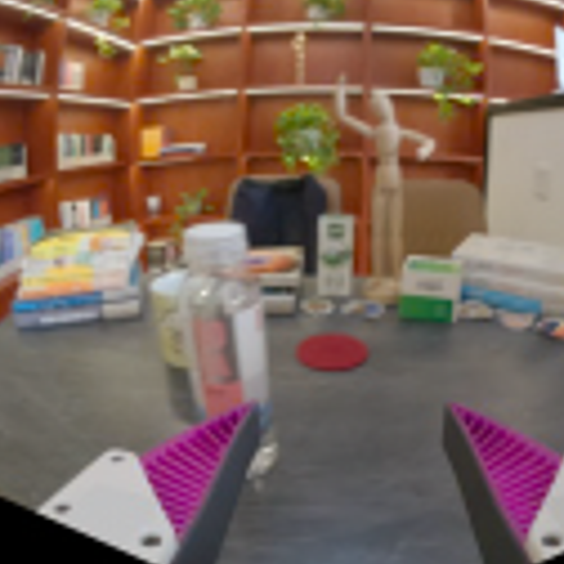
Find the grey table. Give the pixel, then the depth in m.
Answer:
(382, 427), 0.332 m

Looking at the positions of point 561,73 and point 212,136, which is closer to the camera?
point 561,73

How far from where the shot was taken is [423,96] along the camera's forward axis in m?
2.326

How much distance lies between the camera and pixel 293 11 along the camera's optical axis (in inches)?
87.87

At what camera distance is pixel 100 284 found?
0.585 metres

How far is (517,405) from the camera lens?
12.90 inches

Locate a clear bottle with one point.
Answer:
[217,337]

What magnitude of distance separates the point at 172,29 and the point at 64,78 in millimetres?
996

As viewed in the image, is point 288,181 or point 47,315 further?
point 288,181

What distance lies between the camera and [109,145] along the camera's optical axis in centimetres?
237.0

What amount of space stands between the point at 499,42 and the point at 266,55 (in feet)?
5.322

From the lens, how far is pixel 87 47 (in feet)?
6.507

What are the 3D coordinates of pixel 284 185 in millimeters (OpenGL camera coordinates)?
(2, 299, -1199)

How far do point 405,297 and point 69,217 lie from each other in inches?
84.23

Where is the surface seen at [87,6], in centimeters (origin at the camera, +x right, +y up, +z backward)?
(-141.6, 175.4, -185.0)

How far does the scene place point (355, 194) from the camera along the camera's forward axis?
2614mm

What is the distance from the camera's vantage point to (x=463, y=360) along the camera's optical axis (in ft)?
1.387

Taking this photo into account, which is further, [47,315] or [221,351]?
[47,315]

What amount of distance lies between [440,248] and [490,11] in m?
2.244

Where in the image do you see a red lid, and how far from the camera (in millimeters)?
(333, 351), 469 millimeters
